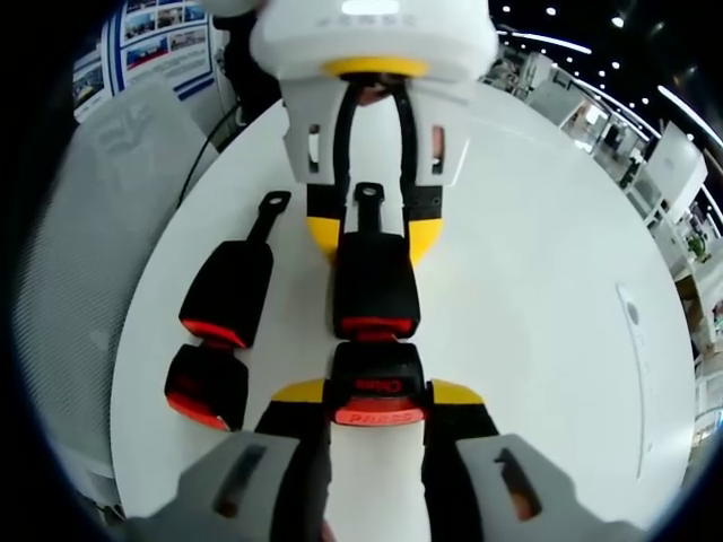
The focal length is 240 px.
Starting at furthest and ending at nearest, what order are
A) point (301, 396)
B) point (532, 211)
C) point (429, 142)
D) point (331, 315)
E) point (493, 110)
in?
point (493, 110) → point (532, 211) → point (331, 315) → point (429, 142) → point (301, 396)

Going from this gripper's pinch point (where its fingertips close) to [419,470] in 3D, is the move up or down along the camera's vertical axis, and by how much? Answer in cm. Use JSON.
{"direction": "down", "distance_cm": 5.6}

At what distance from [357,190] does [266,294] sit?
13.5 cm

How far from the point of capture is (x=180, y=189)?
22.1 cm

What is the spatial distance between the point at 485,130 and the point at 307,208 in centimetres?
48.0

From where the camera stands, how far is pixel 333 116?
0.317ft

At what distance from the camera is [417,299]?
14.0cm

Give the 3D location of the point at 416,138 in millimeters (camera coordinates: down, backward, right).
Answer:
(-71, -106, 24)

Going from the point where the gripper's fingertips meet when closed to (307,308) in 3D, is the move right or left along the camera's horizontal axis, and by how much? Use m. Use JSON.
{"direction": "left", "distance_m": 0.046}

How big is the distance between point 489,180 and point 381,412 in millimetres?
307

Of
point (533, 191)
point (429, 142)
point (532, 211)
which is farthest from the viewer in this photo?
point (533, 191)

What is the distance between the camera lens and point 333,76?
3.08 inches

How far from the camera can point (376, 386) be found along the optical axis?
112mm

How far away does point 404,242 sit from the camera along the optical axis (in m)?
0.17

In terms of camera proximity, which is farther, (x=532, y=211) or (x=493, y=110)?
(x=493, y=110)

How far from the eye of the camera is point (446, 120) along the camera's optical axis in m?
0.10

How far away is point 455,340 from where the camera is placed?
6.14 inches

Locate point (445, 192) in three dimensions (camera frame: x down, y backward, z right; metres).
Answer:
(-0.094, -0.246, 0.085)

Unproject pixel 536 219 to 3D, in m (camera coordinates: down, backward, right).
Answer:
(-0.073, -0.244, 0.212)

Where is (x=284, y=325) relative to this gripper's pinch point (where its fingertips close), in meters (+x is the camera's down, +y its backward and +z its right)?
(-0.028, -0.027, -0.061)

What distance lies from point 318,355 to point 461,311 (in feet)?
0.35

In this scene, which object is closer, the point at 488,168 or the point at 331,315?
the point at 331,315

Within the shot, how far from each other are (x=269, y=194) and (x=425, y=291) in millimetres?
177

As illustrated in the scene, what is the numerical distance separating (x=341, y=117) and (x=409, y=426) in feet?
0.58

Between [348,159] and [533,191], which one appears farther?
[533,191]

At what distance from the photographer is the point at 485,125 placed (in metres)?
0.42

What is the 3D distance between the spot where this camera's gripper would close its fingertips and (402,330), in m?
0.04
